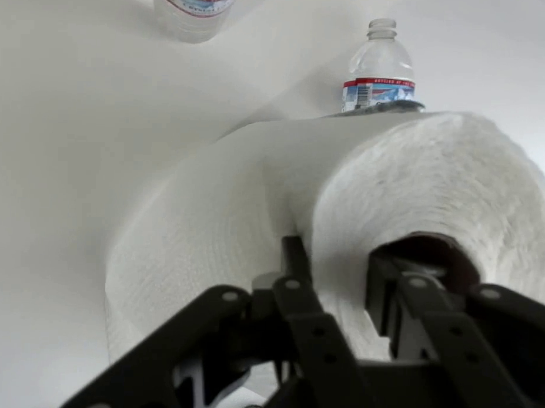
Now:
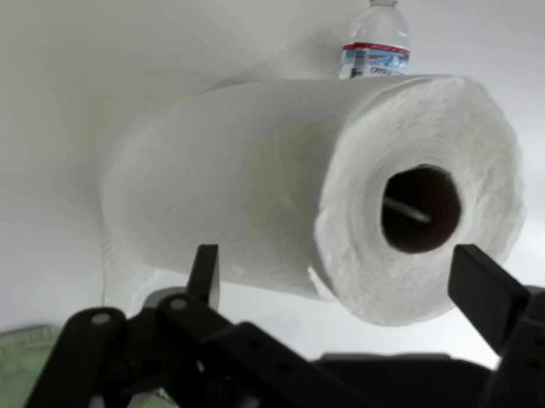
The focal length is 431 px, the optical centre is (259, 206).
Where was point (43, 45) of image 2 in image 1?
[30, 115]
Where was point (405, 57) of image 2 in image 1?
[410, 89]
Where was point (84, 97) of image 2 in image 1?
[76, 164]
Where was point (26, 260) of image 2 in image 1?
[25, 344]
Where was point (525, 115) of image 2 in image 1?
out of view
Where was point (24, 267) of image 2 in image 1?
[24, 351]
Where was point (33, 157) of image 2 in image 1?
[26, 232]
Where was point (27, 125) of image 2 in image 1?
[18, 200]
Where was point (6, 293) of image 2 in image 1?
[6, 381]
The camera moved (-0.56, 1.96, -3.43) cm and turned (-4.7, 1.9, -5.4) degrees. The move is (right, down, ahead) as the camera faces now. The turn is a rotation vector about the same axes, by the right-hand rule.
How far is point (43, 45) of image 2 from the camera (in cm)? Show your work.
Match in image 1: (30, 115)
Lens distortion: small
Corrected for the turn = (30, 115) rotated by (4.7, -1.9, 5.4) degrees = (17, 52)
Disparity in x = 17 - 43 = -26 px
Pixels from centre = 17 - 259 = -242 px
Depth = (focal length × move right - pixels from centre × move ahead) / disparity = (431 × (-0.56) - (-242) × (-3.43)) / (-26) = (-241.36 - 830.06) / (-26) = -1071.42 / (-26) = 41.2 cm
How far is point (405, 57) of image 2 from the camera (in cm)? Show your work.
Match in image 1: (410, 89)
Lens distortion: small
Corrected for the turn = (410, 89) rotated by (4.7, -1.9, 5.4) degrees = (410, 66)
Disparity in y = 66 - 57 = 9 px, too small to triangulate
Depth ≈ 44.3 cm
